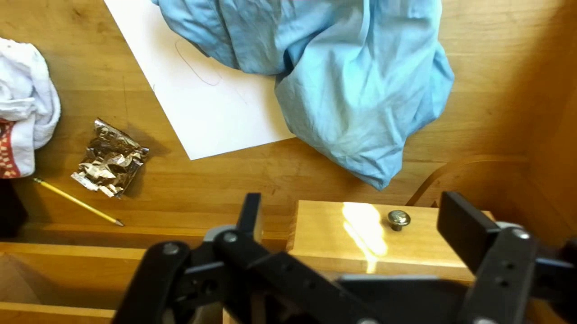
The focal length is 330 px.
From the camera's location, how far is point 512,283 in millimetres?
85

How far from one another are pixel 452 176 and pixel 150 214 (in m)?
0.528

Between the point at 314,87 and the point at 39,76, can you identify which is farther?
the point at 39,76

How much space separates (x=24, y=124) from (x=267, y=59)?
39.3cm

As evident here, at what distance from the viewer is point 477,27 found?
0.391 m

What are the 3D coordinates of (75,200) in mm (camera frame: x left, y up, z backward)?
(403, -69, -623)

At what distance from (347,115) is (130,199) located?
451 millimetres

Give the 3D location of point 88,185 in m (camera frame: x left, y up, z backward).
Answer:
(0.351, -0.037, -0.575)

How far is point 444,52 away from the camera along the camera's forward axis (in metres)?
0.411

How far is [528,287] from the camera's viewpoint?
0.085 metres

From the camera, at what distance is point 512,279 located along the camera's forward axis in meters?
0.086

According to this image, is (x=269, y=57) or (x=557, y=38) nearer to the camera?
(x=269, y=57)

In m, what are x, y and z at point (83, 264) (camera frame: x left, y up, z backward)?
(0.287, -0.140, -0.460)

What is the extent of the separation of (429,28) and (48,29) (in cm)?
47.9

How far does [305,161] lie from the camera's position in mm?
526

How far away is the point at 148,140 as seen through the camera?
533mm

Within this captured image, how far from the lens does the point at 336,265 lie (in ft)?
0.994

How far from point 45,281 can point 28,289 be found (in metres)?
0.038

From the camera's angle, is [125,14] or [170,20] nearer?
[170,20]

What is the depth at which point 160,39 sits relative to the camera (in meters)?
0.437

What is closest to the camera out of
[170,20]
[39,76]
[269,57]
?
[170,20]

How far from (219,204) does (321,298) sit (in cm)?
53.5

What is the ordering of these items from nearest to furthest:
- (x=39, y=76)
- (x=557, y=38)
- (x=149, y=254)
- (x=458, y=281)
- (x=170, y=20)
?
(x=149, y=254)
(x=458, y=281)
(x=170, y=20)
(x=557, y=38)
(x=39, y=76)
